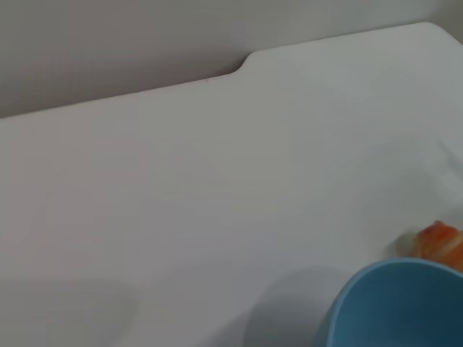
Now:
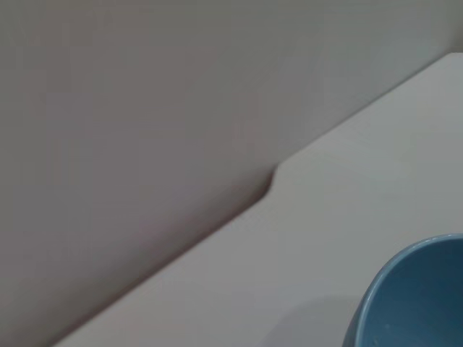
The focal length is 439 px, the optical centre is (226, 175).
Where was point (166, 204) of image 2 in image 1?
[145, 33]
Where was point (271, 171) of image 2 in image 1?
[246, 55]
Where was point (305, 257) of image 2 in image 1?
[257, 132]
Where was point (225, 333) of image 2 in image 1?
[169, 165]
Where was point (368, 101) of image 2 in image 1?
[348, 30]
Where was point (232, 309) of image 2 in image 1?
[181, 149]
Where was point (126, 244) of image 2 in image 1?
[94, 56]
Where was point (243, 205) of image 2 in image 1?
[209, 77]
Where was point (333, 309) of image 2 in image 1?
[270, 176]
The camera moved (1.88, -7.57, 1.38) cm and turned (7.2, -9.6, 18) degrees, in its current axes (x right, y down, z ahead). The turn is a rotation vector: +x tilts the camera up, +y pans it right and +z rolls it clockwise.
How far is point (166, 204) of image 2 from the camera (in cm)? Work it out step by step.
Match in image 1: (145, 33)
Lens distortion: small
Corrected for the turn = (145, 33) rotated by (-7.2, 9.6, -18) degrees = (190, 112)
Shift in y = 112 - 204 = -92 px
Pixels from centre = 112 - 175 = -63 px
Depth = (focal length · move down - pixels from centre · move ahead) / shift = (439 · (-7.57) - (-63) · 1.38) / (-92) = (-3323.23 - (-86.94)) / (-92) = -3236.29 / (-92) = 35.2 cm
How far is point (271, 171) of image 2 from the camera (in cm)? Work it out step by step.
Match in image 1: (246, 55)
Lens distortion: small
Corrected for the turn = (246, 55) rotated by (-7.2, 9.6, -18) degrees = (289, 99)
Shift in y = 99 - 171 = -72 px
Pixels from centre = 99 - 175 = -76 px
Depth = (focal length · move down - pixels from centre · move ahead) / shift = (439 · (-7.57) - (-76) · 1.38) / (-72) = (-3323.23 - (-104.88)) / (-72) = -3218.35 / (-72) = 44.7 cm
